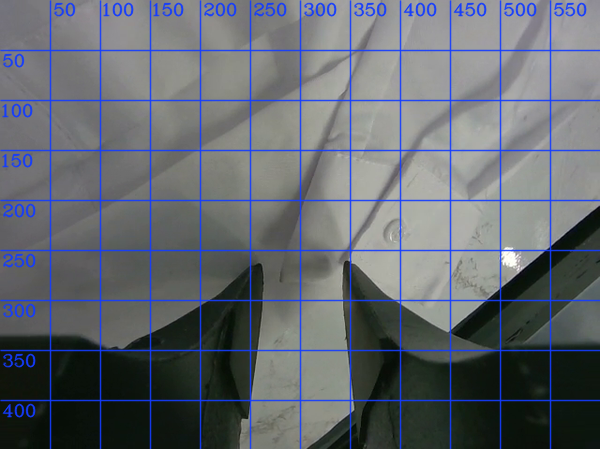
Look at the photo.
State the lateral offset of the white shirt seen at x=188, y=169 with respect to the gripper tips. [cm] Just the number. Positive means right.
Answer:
-3.6
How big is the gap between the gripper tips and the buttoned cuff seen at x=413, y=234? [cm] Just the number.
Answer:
7.1
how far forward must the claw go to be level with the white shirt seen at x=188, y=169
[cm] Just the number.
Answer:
0.9
